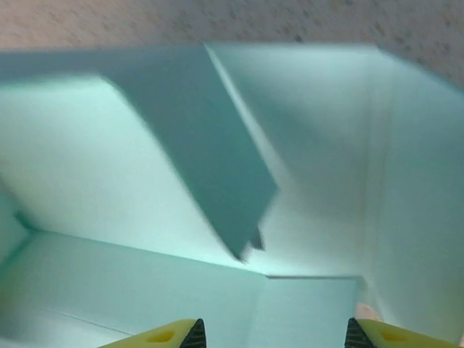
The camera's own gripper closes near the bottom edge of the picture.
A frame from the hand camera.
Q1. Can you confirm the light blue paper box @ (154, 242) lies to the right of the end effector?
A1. No.

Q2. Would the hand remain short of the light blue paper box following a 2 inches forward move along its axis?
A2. Yes.

